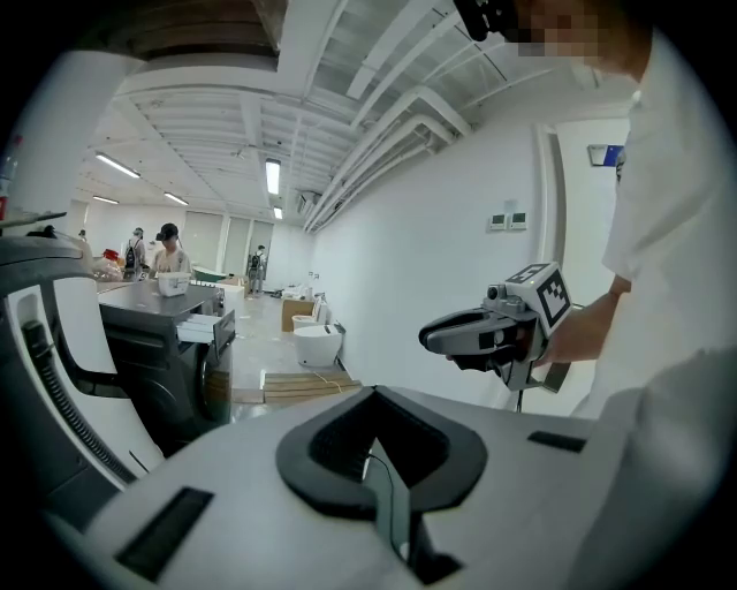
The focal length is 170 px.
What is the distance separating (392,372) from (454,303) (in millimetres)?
824

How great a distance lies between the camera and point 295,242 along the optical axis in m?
4.564

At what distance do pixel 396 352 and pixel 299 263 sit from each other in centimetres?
420.8

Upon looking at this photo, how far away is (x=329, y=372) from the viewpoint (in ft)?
6.944

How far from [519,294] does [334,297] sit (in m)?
2.899

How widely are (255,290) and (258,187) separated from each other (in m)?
2.722

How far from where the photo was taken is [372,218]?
2.049 metres

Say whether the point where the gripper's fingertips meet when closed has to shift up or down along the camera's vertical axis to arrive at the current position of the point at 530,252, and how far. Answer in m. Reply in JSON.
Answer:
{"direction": "up", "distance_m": 0.260}

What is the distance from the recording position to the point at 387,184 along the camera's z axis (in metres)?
1.801

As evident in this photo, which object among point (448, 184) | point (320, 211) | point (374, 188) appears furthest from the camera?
point (320, 211)

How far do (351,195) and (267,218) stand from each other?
314.2 cm

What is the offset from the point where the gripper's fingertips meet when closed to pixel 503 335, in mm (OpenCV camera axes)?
(141, -11, 55)

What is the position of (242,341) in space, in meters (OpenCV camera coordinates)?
(-2.009, 0.683, 2.314)

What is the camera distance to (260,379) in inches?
64.20

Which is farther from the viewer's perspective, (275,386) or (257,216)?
(257,216)

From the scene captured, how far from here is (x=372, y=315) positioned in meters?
1.817

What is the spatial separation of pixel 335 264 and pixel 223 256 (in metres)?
3.617

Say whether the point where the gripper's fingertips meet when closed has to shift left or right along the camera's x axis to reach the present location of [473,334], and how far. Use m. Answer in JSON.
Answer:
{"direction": "right", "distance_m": 0.104}

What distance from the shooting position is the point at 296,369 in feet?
6.735

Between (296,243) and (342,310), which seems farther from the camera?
(296,243)

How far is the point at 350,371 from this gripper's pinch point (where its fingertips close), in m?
2.226

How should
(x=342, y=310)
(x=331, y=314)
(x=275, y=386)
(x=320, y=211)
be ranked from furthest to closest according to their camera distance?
(x=320, y=211)
(x=331, y=314)
(x=342, y=310)
(x=275, y=386)

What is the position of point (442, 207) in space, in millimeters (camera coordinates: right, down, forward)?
(512, -643, 1106)

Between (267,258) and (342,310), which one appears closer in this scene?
(342,310)

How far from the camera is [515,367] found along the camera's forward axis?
0.175m

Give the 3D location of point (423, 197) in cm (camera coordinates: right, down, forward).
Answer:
(43.2, -83.2, 128.9)

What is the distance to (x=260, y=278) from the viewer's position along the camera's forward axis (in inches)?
171.38
